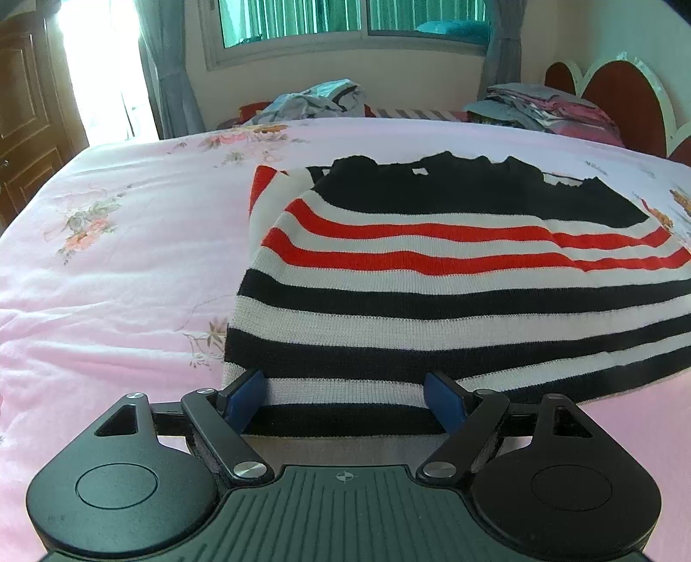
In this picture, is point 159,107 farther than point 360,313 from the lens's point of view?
Yes

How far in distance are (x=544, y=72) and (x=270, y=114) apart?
1736mm

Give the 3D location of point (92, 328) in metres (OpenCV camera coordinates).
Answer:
(-0.182, 0.021, 0.177)

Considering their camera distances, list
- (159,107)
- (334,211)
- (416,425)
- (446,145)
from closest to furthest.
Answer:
(416,425) → (334,211) → (446,145) → (159,107)

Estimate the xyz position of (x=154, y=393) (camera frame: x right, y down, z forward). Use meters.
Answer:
(-0.106, 0.051, 0.149)

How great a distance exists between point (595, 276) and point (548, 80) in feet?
6.79

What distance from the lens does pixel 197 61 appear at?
1277 millimetres

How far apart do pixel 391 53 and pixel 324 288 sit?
1.83m

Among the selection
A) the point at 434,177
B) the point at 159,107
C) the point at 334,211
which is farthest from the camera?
the point at 159,107

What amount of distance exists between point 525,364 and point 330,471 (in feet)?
0.45

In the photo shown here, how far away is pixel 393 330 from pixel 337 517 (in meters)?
0.13

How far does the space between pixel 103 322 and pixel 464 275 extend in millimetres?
249

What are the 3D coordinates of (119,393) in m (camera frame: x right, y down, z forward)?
(-0.132, 0.054, 0.147)

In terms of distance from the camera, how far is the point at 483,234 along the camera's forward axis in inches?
8.81

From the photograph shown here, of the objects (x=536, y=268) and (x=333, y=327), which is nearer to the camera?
(x=333, y=327)

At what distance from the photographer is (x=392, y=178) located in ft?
0.94

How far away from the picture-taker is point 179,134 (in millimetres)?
1436

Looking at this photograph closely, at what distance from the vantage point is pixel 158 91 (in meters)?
1.25

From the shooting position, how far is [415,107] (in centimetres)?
160.5

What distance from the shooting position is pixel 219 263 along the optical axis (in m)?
0.22

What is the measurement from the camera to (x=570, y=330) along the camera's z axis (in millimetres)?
168

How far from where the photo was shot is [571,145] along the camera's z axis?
17.28 inches

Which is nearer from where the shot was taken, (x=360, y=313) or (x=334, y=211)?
(x=360, y=313)
